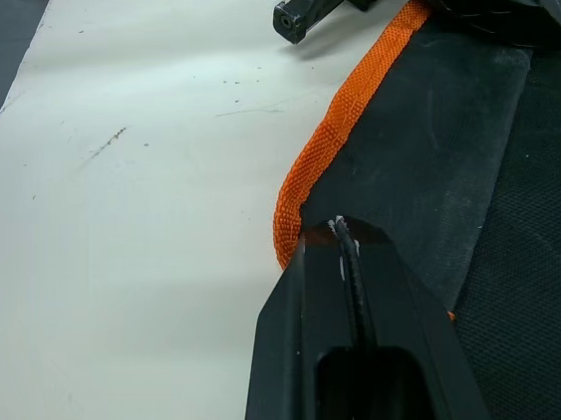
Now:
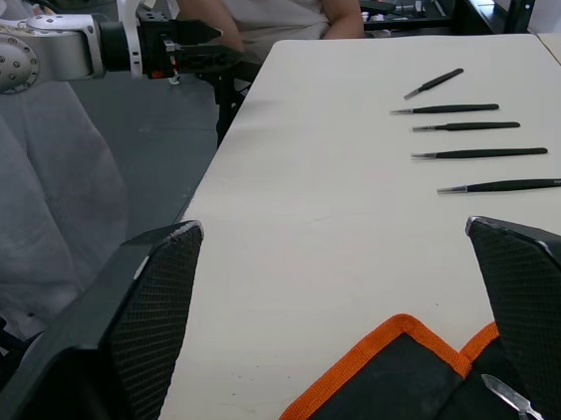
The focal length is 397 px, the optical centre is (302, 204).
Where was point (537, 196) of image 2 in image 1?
out of view
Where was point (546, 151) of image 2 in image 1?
out of view
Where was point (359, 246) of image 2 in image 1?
out of view
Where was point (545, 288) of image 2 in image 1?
on the gripper
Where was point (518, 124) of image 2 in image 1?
out of view
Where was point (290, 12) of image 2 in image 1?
out of view
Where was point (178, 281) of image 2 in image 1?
on the gripper
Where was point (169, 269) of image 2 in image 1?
on the gripper
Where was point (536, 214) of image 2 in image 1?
out of view
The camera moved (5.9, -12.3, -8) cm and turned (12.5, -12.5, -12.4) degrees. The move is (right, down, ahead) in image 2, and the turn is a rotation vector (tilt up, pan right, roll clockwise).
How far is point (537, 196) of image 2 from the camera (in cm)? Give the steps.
Match in image 1: out of view, so can't triangulate
Depth ≈ 31.6 cm
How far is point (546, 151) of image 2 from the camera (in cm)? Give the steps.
Match in image 1: out of view, so can't triangulate
Depth ≈ 35.7 cm
